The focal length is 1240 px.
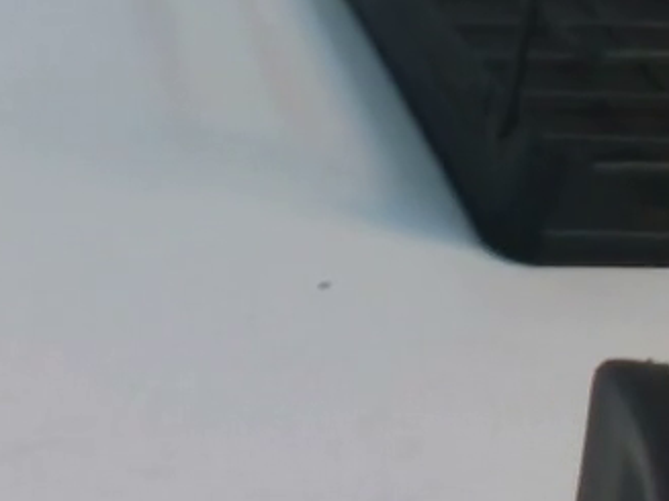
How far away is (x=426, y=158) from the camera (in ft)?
1.337

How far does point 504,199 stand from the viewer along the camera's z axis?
14.69 inches

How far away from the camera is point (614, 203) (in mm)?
368

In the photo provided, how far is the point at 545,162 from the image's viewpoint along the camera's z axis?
35.9 centimetres

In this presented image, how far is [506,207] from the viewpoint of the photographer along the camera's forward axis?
373 mm

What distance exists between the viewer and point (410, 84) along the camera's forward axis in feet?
1.432
